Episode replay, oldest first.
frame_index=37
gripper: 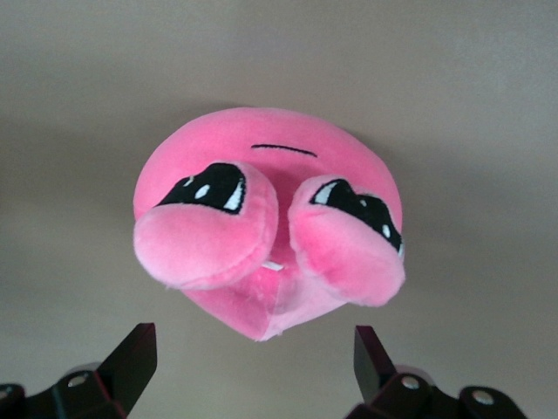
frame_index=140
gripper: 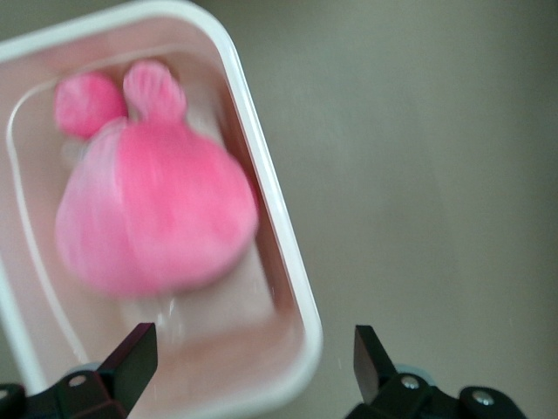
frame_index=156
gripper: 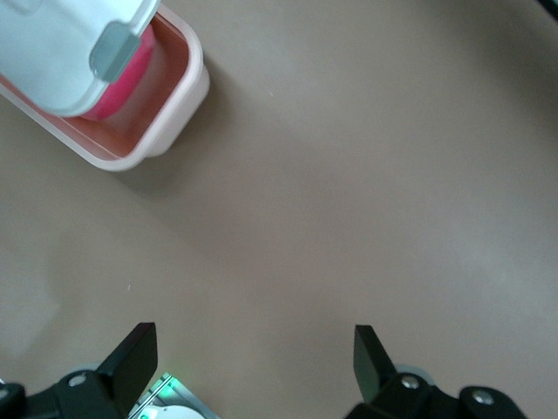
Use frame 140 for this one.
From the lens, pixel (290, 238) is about 25.4 centimeters away.
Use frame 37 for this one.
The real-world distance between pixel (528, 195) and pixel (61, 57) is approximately 41.0 centimeters.
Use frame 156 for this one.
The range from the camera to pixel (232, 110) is 59.6 centimeters.
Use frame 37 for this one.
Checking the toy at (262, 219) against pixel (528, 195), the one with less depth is the toy at (262, 219).
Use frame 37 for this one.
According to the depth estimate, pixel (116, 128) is 28.9 centimeters from the camera.
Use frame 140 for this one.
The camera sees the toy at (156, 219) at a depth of 25.7 centimeters.
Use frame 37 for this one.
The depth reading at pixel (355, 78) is 26.3 centimeters.
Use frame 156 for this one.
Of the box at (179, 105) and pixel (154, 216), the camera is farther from pixel (154, 216).
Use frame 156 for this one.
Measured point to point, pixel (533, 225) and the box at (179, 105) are 61.3 centimeters apart.
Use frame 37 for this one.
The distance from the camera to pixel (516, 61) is 25.2 centimeters.
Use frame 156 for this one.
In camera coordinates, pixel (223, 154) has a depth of 60.7 centimeters.
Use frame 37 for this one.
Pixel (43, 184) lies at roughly 31.3 centimeters from the camera.
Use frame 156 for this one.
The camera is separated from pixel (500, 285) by 59.6 centimeters.
